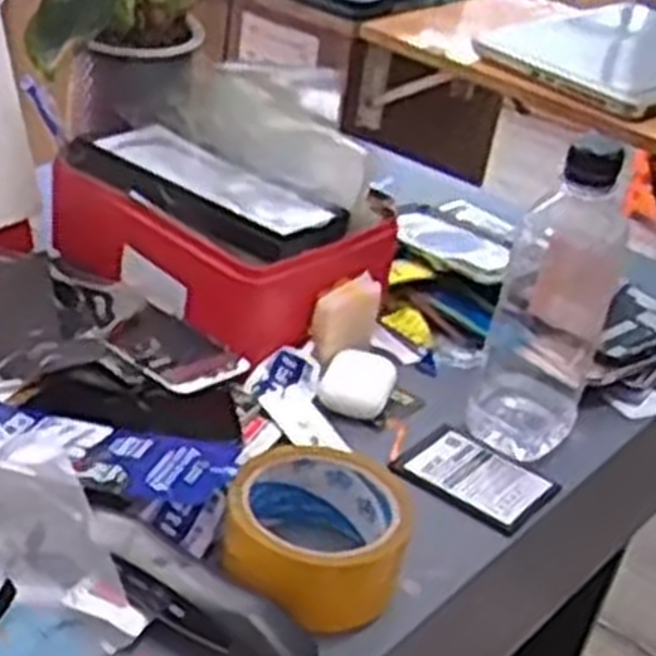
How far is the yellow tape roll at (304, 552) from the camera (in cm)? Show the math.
Opposite edges: (219, 541), (411, 541)
Actual size ≈ 10.2 cm
Size in pixels = 411 - 219 = 192 px
Focal length ≈ 1140 px
Distance from the camera = focal length * actual size / size in pixels = 1140 * 10.2 / 192 = 60.6 cm
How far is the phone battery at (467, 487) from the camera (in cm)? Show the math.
Opposite edges: (419, 447), (536, 512)
Actual size ≈ 8.1 cm
Size in pixels = sqrt((536 - 419)^2 + (512 - 447)^2) = 134 px
Distance from the camera = focal length * actual size / size in pixels = 1140 * 8.1 / 134 = 68.9 cm
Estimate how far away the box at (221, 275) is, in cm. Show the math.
Opposite edges: (52, 213), (387, 276)
Actual size ≈ 23.9 cm
Size in pixels = sqrt((387 - 52)^2 + (276 - 213)^2) = 341 px
Distance from the camera = focal length * actual size / size in pixels = 1140 * 23.9 / 341 = 79.9 cm
